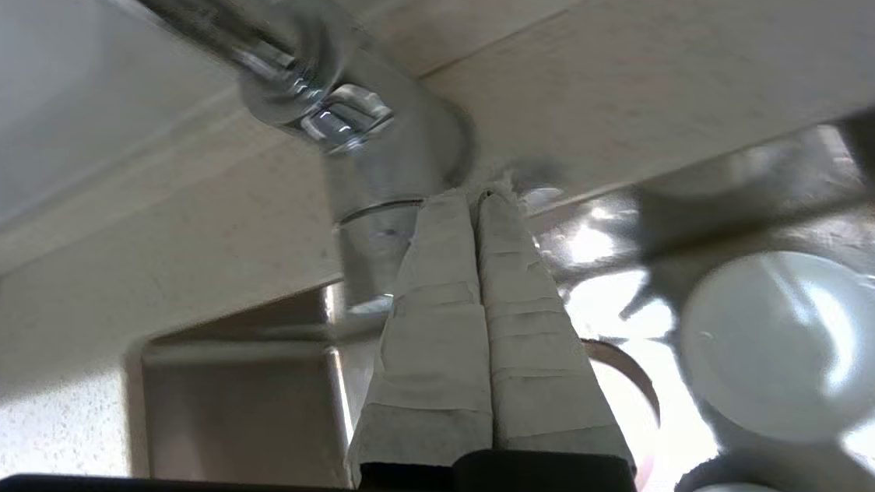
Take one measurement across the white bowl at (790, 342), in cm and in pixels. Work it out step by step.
Actual span ≈ 13.3 cm
Edges: (732, 422), (847, 267)
Apparent span = √((847 − 732)² + (422 − 267)²) = 193 px
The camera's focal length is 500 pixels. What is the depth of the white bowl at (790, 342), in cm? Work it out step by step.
Distance from the camera = focal length × actual span ÷ apparent span = 500 × 13.3 ÷ 193 = 34.5 cm
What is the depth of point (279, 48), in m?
0.16
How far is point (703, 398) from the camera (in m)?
0.38
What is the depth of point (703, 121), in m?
0.21
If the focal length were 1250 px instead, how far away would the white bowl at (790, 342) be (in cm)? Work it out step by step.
Distance from the camera = focal length × actual span ÷ apparent span = 1250 × 13.3 ÷ 193 = 86.1 cm
